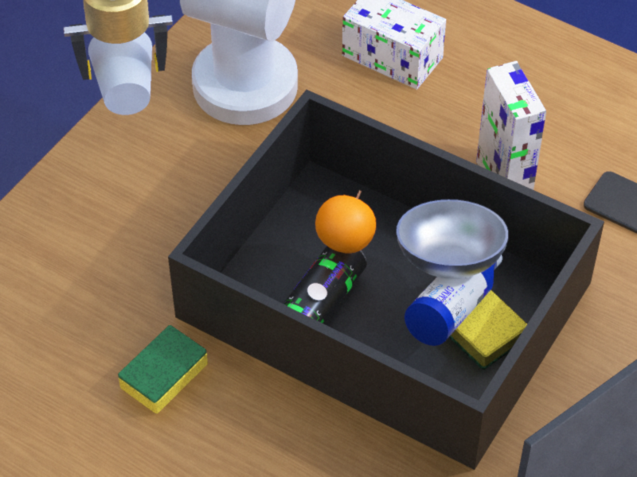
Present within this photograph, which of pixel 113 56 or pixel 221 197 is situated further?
pixel 221 197

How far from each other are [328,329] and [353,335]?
0.140 meters

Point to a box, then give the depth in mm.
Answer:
(394, 39), 2119 mm

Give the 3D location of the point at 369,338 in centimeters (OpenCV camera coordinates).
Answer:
(5.9, 11.7, 191.9)

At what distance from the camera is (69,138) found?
6.932 ft

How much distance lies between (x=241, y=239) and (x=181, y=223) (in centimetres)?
8.6

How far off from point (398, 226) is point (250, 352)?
0.227 meters

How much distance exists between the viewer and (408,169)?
1.987 metres

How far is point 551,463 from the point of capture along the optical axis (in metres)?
1.370

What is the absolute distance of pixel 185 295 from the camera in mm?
1889

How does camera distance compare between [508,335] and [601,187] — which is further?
[601,187]

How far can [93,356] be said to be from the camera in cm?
190.7

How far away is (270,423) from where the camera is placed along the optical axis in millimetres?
1851

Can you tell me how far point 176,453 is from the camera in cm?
182.7

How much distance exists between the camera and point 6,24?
3316 millimetres

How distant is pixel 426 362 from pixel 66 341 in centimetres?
42.2

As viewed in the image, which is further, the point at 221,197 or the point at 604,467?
the point at 221,197

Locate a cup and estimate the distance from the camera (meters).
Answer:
(123, 73), 1.726 meters

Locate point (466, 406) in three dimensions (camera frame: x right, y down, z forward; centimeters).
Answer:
(15.6, 17.8, 172.8)
